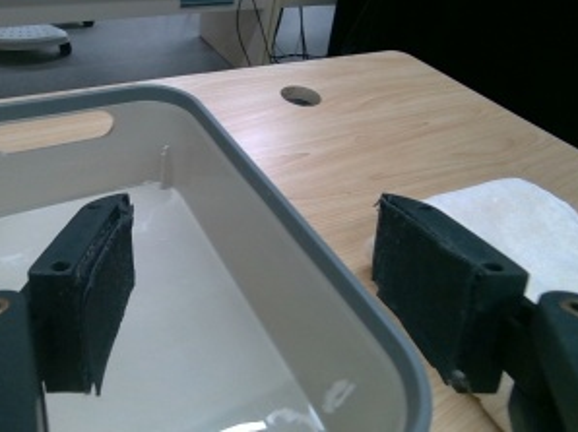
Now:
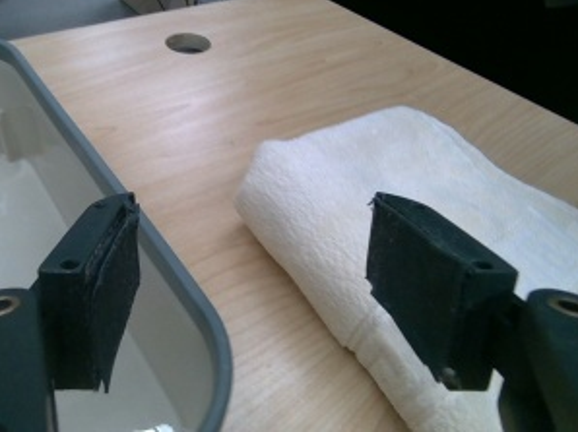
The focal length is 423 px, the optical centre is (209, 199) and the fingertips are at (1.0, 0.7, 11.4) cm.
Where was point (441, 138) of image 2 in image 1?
[557, 212]
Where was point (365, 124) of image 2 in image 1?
[486, 192]
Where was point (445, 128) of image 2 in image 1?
[560, 203]
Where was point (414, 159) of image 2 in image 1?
[532, 229]
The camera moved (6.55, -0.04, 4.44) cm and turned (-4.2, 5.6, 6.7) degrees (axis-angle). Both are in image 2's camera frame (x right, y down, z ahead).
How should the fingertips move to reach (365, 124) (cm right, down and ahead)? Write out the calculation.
Match in image 1: (486, 192)
Lens distortion: small
Corrected for the turn = (486, 192) rotated by (4.2, -5.6, -6.7) degrees = (428, 134)
Shift in x = 428 − 365 = 63 px
Pixels from centre = 428 − 209 = 219 px
Depth = (focal length × move right − pixels from centre × move ahead) / shift = (423 × 6.55 − 219 × 4.44) / 63 = (2770.65 − 972.36) / 63 = 1798.29 / 63 = 28.5 cm
Right of the camera = (x − centre x) × depth / focal length = (365 − 209) × 28.5 / 423 = 10.5 cm
Down from the camera = (y − centre y) × depth / focal length = (124 − 199) × 28.5 / 423 = -5.1 cm
Offset = (right, down, depth) − fingertips = (10.5, -5.1, 28.5) − (1.0, 0.7, 11.4) = (9.5, -5.8, 17.1) cm
Between the fingers? no
